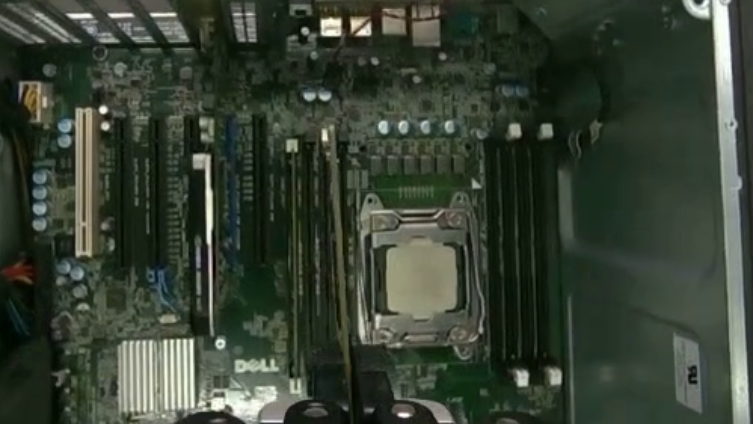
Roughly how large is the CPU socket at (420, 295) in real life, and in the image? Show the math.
Actual span ≈ 8.2 cm
Edges: (419, 211), (421, 346)
Span in the image = √((421 − 419)² + (346 − 211)²) = 135 px
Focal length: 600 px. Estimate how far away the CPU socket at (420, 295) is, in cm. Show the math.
Distance = focal length × actual span ÷ span in the image = 600 × 8.2 ÷ 135 = 36.4 cm
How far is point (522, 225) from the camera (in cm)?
37.2
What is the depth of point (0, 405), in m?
0.266
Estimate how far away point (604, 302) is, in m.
0.330
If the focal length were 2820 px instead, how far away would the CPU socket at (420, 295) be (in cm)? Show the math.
Distance = focal length × actual span ÷ span in the image = 2820 × 8.2 ÷ 135 = 171.3 cm
